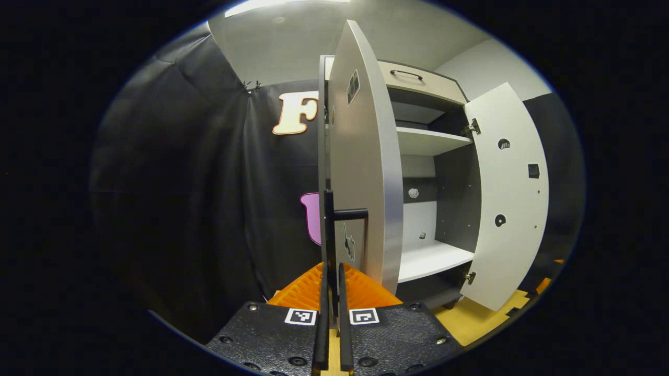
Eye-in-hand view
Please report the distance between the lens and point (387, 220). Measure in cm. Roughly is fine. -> 11
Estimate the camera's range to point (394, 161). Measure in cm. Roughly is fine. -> 11
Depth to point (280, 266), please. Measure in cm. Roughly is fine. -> 68
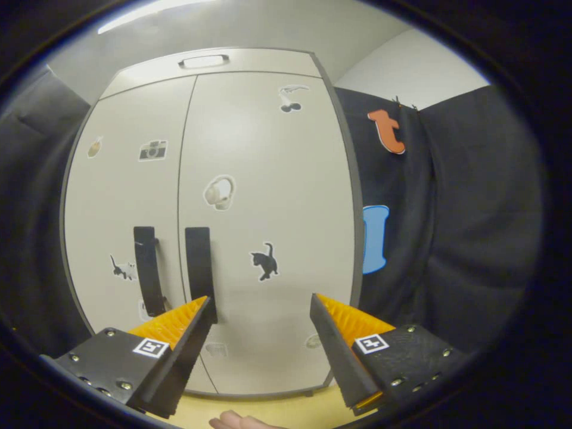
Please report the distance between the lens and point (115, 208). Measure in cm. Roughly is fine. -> 20
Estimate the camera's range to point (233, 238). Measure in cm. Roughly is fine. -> 24
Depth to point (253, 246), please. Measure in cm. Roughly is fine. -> 25
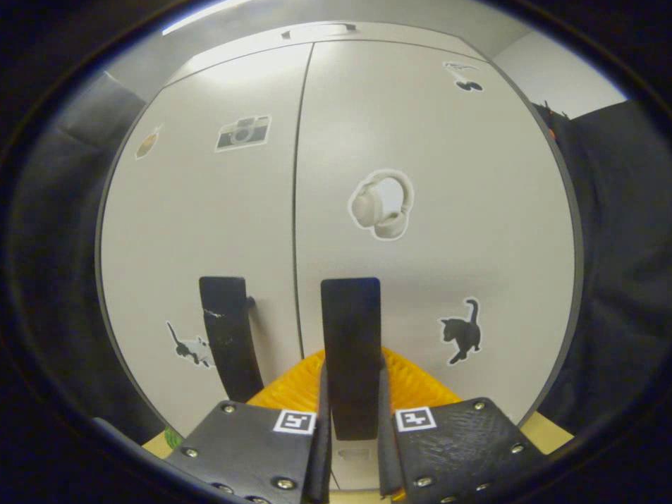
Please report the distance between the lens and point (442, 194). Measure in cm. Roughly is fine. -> 14
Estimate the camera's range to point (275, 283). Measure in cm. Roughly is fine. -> 15
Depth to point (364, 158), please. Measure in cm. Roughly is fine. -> 15
